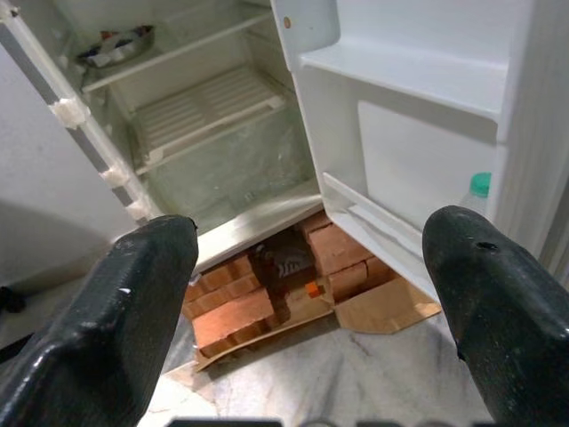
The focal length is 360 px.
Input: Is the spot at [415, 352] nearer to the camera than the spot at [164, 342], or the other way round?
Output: the spot at [164, 342]
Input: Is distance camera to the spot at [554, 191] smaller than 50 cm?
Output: yes
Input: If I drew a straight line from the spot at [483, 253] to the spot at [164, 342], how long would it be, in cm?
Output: 7.0 cm
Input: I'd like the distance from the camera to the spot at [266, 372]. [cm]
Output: 86.7 cm
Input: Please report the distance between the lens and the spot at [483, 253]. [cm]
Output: 7.2 cm
